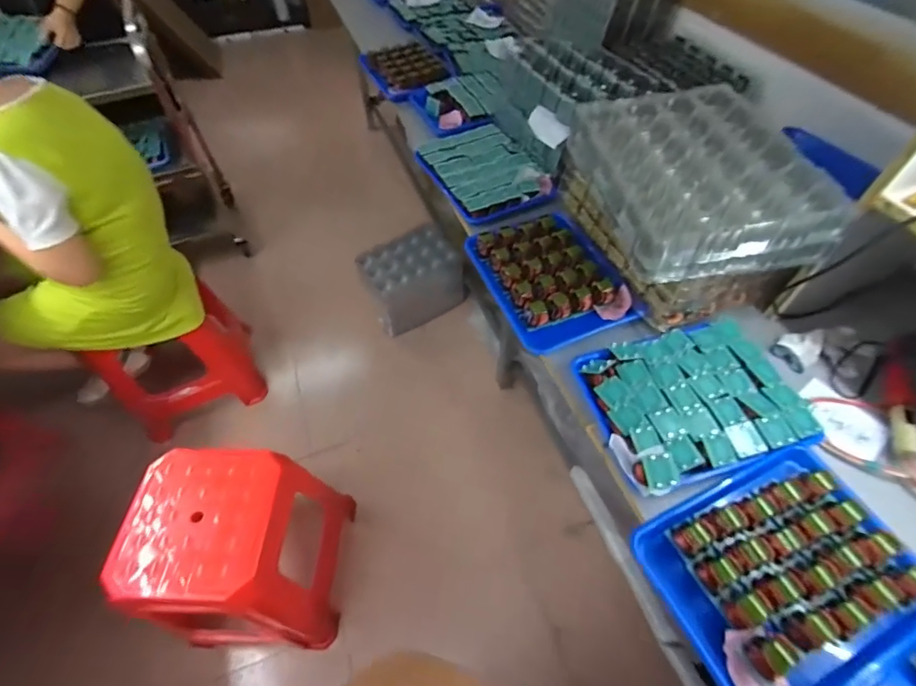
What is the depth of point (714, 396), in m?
0.712
